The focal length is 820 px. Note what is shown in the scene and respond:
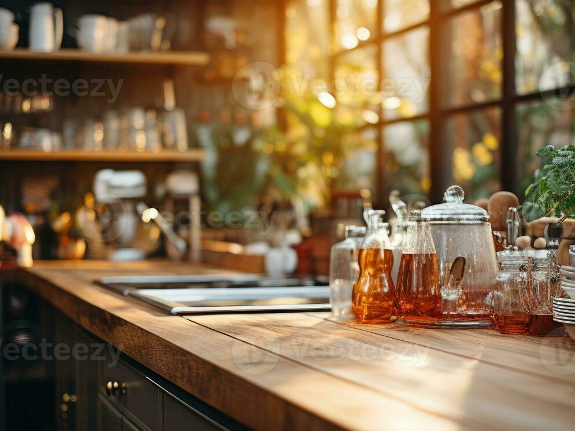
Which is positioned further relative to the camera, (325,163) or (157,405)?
(325,163)

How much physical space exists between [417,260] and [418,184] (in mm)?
2207

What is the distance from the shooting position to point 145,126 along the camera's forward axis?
13.9 feet

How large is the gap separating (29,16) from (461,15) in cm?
233

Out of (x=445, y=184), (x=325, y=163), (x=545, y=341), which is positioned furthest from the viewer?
(x=325, y=163)

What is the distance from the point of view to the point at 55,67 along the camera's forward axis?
4.41 metres

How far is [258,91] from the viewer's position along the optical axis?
15.6ft

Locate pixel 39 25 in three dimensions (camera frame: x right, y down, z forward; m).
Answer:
(-1.24, -0.95, 4.14)

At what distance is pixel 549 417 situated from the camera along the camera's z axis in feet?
2.62

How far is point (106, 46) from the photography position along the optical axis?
4256mm

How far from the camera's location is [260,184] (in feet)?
15.0

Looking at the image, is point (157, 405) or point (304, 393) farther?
point (157, 405)

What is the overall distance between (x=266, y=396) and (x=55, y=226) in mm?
3544

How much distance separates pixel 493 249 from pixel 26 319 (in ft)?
9.08

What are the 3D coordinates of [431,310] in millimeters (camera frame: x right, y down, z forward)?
(268, 176, 1516)

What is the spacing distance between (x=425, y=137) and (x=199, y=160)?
50.4 inches

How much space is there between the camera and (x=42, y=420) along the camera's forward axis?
3661 millimetres

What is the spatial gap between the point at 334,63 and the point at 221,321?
9.15ft

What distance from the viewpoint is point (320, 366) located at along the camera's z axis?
107cm

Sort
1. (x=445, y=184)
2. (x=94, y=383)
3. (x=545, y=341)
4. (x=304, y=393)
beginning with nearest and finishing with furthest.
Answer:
(x=304, y=393)
(x=545, y=341)
(x=94, y=383)
(x=445, y=184)

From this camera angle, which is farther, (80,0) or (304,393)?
(80,0)

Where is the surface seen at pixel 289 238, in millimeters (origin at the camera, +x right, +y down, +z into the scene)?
(9, 92, 3290)

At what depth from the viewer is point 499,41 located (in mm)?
2856
